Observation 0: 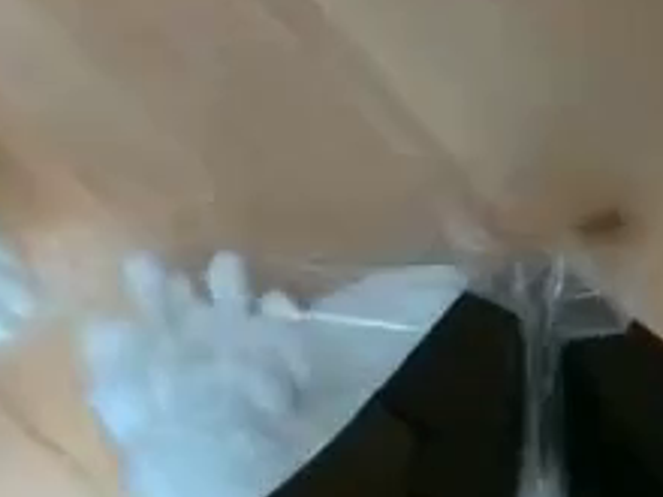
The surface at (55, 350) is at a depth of 15.0 centimetres.
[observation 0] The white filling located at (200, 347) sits 13.8 centimetres from the camera.
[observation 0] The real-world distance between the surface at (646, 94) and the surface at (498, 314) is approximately 2.7 centimetres.
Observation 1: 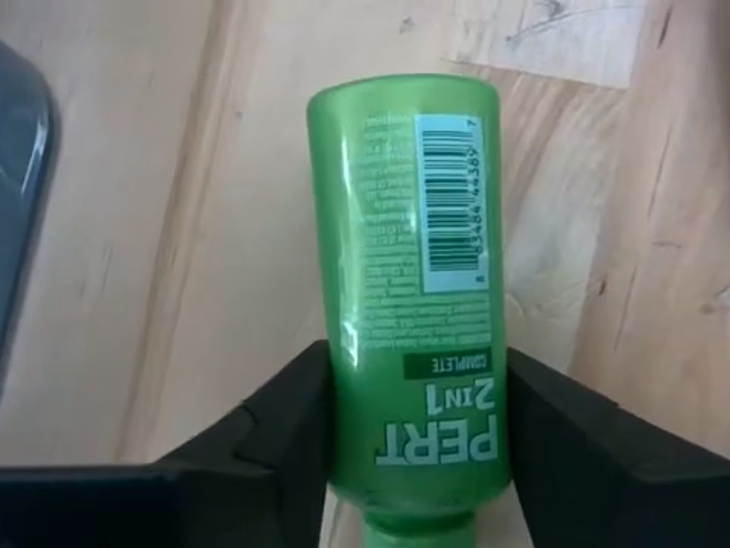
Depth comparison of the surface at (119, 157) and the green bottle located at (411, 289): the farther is the surface at (119, 157).
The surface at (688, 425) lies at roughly 10.2 centimetres from the camera.
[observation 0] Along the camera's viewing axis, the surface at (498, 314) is 9.5 centimetres out.
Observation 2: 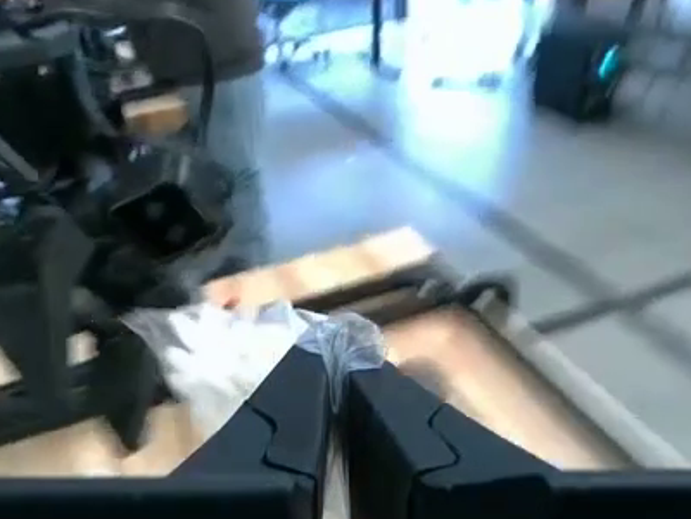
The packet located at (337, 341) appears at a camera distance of 10.2 centimetres.
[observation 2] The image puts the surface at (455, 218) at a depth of 266.8 centimetres.
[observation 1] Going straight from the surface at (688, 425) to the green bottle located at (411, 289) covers 7.0 centimetres.
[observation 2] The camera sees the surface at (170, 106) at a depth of 144.7 centimetres.
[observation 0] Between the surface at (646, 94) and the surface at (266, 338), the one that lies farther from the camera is the surface at (266, 338).
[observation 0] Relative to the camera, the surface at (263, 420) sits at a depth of 13.9 centimetres.
